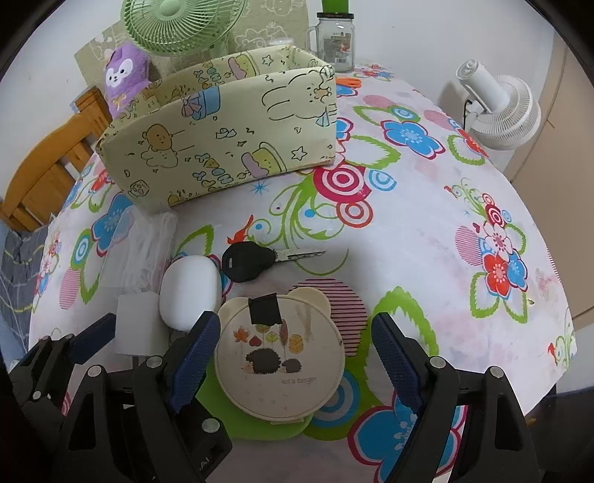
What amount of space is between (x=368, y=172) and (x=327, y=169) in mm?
39

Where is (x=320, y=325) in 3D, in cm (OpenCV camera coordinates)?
(1.4, 4.0, 12.3)

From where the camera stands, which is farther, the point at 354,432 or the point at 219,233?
the point at 219,233

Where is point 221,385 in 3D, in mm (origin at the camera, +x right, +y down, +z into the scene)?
(-42, 74, 109)

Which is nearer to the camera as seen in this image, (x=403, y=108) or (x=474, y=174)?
(x=474, y=174)

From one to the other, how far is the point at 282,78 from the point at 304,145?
0.205 ft

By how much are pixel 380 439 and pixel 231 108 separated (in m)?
0.236

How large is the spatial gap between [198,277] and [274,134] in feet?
0.389

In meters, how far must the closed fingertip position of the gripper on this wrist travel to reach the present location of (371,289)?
0.054

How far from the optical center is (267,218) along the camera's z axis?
182 mm

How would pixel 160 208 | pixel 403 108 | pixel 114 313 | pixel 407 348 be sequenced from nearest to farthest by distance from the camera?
pixel 407 348 < pixel 114 313 < pixel 160 208 < pixel 403 108

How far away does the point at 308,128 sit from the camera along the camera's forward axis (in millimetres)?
160

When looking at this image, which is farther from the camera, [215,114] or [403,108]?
[403,108]

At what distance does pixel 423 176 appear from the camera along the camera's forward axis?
0.631ft

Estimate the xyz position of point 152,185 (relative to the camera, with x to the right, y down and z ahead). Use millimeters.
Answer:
(-126, -60, 165)

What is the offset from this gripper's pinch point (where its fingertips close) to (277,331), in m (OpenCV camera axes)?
(-0.011, 0.007, -0.006)

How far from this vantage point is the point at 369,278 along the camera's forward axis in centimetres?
15.1

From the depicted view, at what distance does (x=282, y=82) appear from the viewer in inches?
4.80

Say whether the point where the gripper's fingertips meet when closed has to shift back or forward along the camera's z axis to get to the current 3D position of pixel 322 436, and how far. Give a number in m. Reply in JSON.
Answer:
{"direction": "back", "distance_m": 0.024}

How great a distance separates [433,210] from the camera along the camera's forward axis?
6.78 inches

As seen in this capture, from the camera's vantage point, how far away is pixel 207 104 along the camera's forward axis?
0.121 metres

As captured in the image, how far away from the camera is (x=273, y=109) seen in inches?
5.44

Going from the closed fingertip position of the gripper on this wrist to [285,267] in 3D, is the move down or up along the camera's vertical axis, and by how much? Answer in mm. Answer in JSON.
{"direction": "up", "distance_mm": 27}

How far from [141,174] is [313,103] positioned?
0.489 ft

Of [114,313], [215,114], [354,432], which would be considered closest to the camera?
[354,432]

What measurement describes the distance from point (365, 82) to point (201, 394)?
0.489 metres

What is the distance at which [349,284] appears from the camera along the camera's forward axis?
0.150 meters
